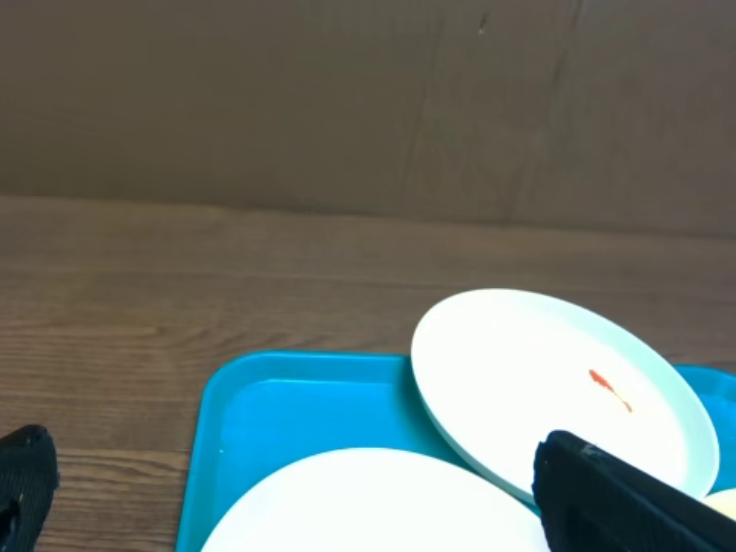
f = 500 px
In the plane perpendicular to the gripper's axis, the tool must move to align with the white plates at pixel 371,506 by 4.0 cm to the right and 15.1 cm down.
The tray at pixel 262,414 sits 23.1 cm from the gripper's fingertips.
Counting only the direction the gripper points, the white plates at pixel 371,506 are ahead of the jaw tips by 11.0 cm.
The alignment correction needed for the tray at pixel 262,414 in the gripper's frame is 2.1 cm to the left and 14.7 cm down.
